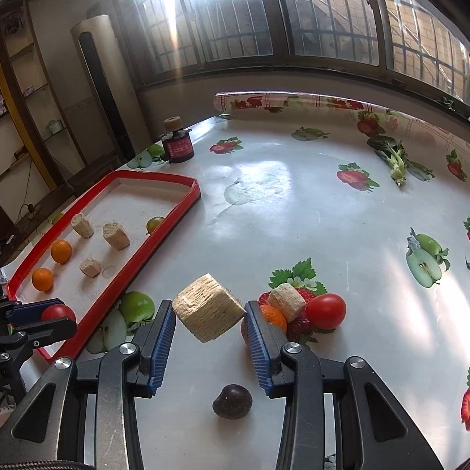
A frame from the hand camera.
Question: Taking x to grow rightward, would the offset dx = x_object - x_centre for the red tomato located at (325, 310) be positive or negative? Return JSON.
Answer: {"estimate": "positive"}

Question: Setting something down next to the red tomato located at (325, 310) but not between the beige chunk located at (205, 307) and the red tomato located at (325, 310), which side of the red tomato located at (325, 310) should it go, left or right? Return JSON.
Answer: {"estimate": "right"}

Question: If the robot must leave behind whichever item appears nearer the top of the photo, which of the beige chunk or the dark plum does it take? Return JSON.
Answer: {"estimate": "the dark plum"}

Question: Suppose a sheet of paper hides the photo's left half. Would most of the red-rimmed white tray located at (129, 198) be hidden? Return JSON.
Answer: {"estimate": "yes"}

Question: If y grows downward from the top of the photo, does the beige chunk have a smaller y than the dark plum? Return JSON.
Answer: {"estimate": "yes"}

